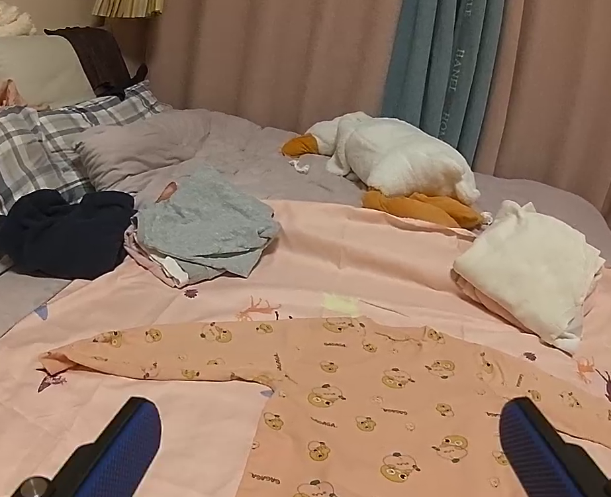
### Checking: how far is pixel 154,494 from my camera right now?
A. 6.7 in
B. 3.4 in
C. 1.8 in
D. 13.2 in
D

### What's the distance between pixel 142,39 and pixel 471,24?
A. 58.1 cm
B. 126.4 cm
B

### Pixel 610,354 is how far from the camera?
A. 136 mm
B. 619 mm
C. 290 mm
B

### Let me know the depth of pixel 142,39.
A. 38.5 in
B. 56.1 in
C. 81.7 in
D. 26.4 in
B

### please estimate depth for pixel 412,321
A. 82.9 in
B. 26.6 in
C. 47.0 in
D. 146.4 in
B

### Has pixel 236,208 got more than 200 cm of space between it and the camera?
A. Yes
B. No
B

